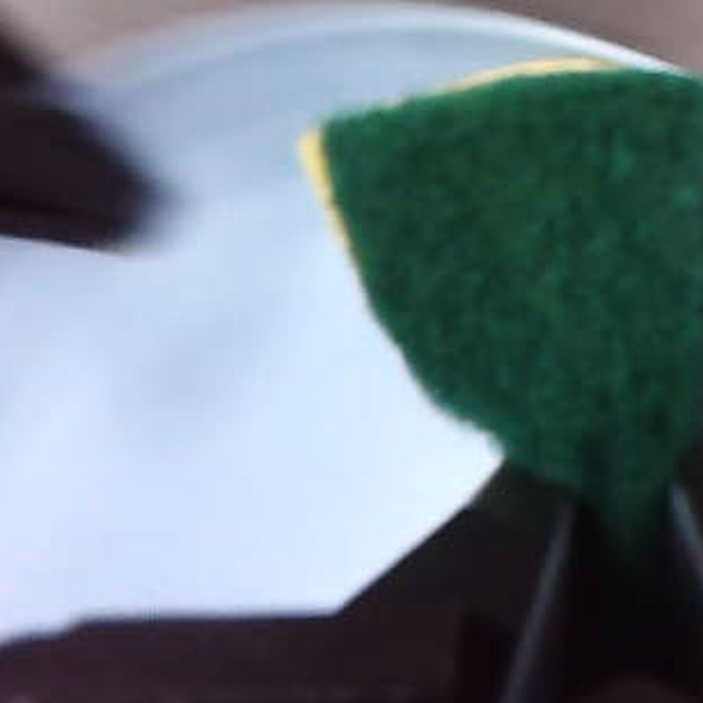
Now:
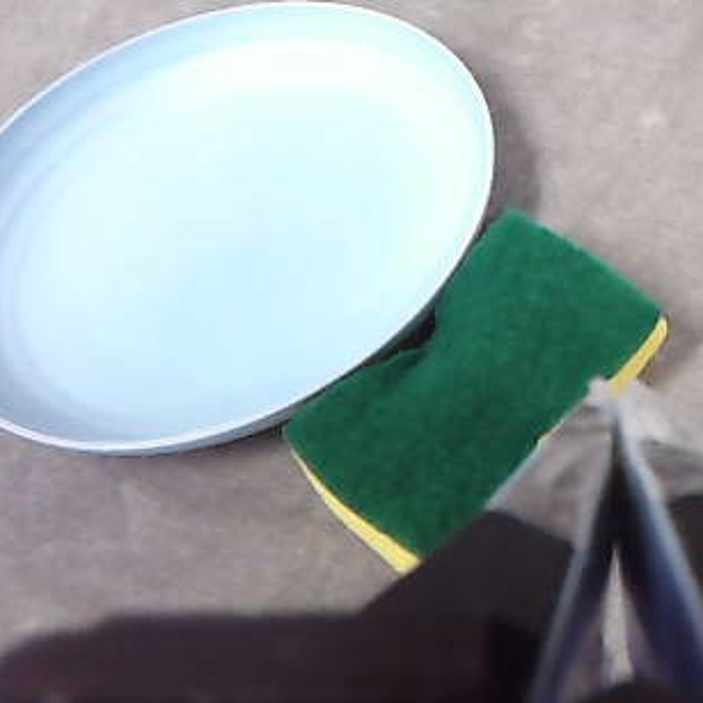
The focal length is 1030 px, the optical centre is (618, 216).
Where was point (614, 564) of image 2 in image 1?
on the gripper
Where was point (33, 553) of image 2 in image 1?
out of view
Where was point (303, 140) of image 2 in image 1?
hidden
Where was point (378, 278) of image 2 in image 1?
hidden
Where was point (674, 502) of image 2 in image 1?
on the gripper
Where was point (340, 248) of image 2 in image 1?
hidden
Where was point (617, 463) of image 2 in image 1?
on the gripper
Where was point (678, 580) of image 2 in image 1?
on the gripper
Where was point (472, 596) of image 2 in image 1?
on the gripper
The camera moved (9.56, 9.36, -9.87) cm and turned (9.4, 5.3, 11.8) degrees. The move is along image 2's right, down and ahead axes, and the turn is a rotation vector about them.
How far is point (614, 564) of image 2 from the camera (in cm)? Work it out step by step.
In image 1: it moves with the camera, so can't triangulate
Depth ≈ 12.5 cm
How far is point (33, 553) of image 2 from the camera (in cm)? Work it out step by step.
In image 1: out of view, so can't triangulate
Depth ≈ 30.9 cm
